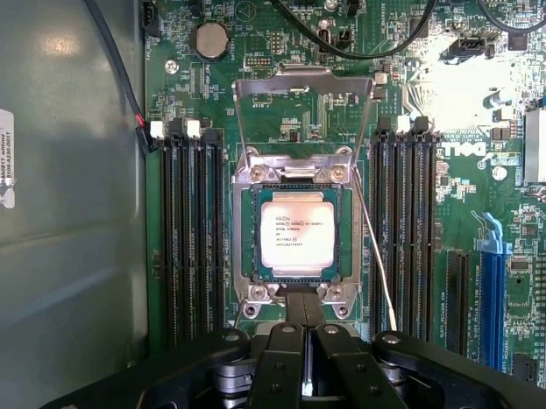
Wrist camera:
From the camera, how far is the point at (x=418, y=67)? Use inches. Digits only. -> 8.0
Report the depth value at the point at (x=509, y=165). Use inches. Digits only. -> 8.0
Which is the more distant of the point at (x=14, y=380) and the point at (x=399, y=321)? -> point at (x=399, y=321)
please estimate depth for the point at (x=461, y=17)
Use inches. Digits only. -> 7.9
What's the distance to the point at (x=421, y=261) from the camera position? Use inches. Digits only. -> 8.0
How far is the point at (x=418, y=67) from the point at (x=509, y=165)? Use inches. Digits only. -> 3.1
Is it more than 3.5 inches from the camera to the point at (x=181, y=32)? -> yes
